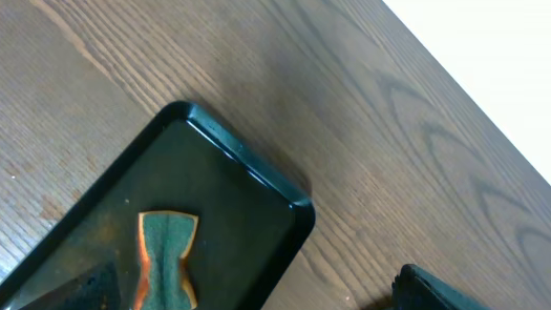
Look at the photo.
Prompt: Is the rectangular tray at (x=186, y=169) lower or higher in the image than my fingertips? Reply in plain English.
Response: The rectangular tray at (x=186, y=169) is higher in the image.

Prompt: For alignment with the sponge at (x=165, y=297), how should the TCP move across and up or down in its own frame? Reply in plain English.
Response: Getting the TCP in line with the sponge takes 8.2 centimeters to the left and 17.1 centimeters down.

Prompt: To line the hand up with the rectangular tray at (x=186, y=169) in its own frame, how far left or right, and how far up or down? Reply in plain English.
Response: The alignment correction needed for the rectangular tray at (x=186, y=169) in the end effector's frame is 7.4 centimeters to the left and 9.3 centimeters down.

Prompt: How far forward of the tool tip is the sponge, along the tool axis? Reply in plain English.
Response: Ignoring sideways offset, the sponge is ahead of the fingertips along the gripper's pointing direction by 14.7 centimeters.

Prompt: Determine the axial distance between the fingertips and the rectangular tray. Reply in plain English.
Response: The forward distance from the fingertips along the tool axis to the rectangular tray is 24.3 centimeters.

